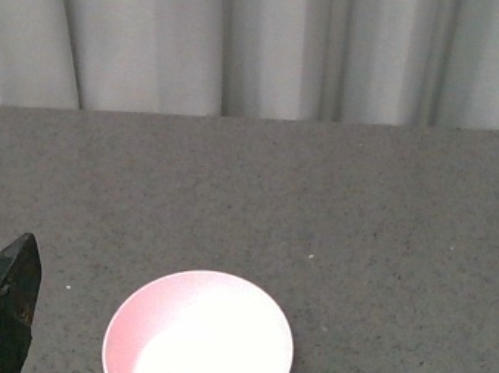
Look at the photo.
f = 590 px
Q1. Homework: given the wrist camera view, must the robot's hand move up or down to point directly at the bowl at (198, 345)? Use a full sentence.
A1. In this camera frame, the fingers aim at the bowl at (198, 345) once they move down.

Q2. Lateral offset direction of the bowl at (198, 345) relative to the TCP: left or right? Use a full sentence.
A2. To center on the bowl at (198, 345), the arm must translate left.

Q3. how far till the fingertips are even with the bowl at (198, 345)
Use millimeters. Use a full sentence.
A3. Moving straight along its axis, the tool tip reaches the level of the bowl at (198, 345) after 213 millimetres.

